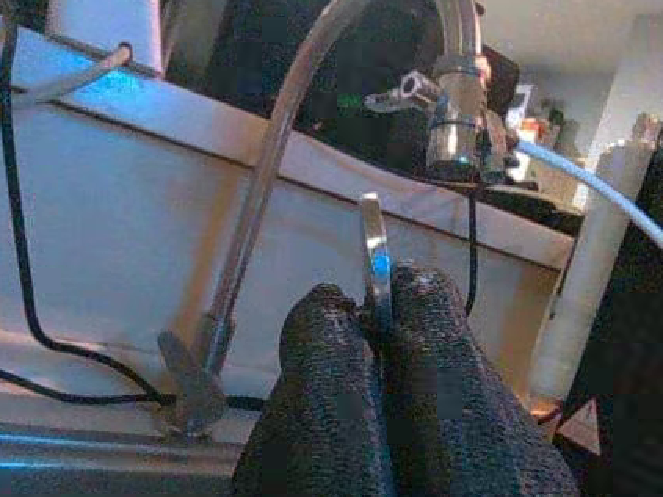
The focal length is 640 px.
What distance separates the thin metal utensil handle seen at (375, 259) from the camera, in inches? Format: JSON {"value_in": 3.7}
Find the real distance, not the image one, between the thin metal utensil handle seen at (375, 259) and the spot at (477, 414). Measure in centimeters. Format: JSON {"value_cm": 3.5}
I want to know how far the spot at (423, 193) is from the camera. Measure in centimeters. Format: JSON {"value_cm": 53.8}
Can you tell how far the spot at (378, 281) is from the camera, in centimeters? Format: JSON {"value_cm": 9.1}
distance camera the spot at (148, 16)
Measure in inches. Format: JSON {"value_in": 15.0}
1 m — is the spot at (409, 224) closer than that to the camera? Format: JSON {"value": true}
